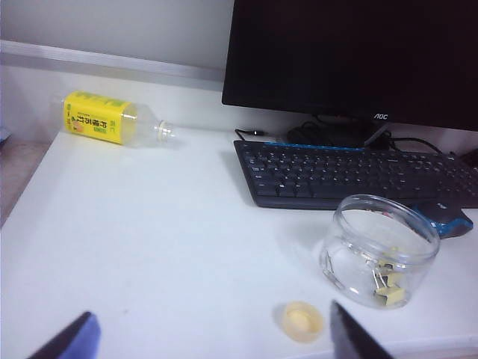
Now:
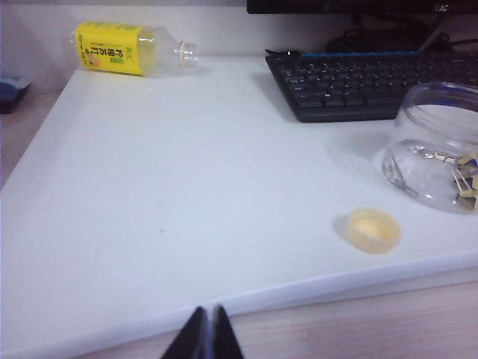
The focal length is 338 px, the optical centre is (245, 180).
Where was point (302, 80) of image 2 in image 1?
[262, 168]
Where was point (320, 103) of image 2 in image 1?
[275, 192]
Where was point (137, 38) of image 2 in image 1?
[122, 114]
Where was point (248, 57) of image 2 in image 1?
[219, 134]
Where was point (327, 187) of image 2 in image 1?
[272, 275]
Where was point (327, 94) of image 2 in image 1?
[281, 185]
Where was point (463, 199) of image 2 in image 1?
[378, 296]
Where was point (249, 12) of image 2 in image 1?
[223, 103]
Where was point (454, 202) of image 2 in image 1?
[372, 297]
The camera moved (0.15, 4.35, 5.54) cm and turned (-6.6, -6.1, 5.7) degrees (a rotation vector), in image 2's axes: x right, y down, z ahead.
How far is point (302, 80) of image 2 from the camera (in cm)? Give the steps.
Match in image 1: (262, 168)
Lens distortion: small
Corrected for the turn = (262, 168) rotated by (6.6, 6.1, -5.7) degrees = (296, 125)
Parallax in y = 125 − 80 = 45 px
Pixels from centre = 125 − 180 = -55 px
Depth = (focal length × move down − pixels from centre × move ahead) / parallax = (338 × 4.35 − (-55) × 5.54) / 45 = (1470.3 − (-304.7)) / 45 = 1775 / 45 = 39.4 cm
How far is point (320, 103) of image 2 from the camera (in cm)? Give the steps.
Match in image 1: (275, 192)
Lens distortion: small
Corrected for the turn = (275, 192) rotated by (6.6, 6.1, -5.7) degrees = (311, 148)
Parallax in y = 148 − 103 = 45 px
Pixels from centre = 148 − 180 = -32 px
Depth = (focal length × move down − pixels from centre × move ahead) / parallax = (338 × 4.35 − (-32) × 5.54) / 45 = (1470.3 − (-177.28)) / 45 = 1647.58 / 45 = 36.6 cm
